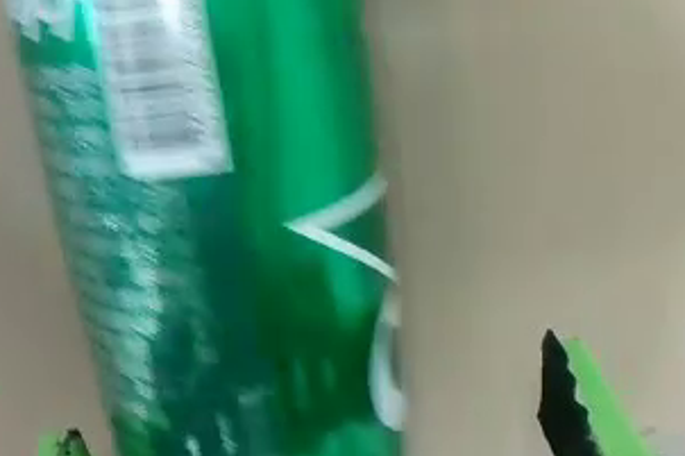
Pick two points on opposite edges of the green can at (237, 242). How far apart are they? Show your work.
Real span ≈ 4.7 cm
Endpoints: (69, 269), (383, 219)
Span in the image = √((383 - 69)² + (269 - 219)²) = 318 px
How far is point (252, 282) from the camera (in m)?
0.112
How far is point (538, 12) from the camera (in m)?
0.150
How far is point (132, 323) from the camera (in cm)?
11.6
